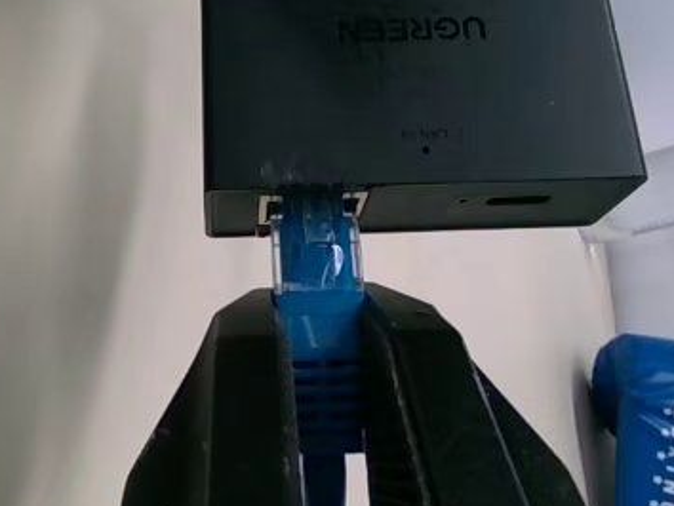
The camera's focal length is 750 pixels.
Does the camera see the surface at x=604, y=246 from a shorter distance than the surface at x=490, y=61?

no

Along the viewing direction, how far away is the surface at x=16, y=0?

183 mm

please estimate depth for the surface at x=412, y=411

70 mm

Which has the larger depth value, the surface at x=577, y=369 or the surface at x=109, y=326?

the surface at x=577, y=369

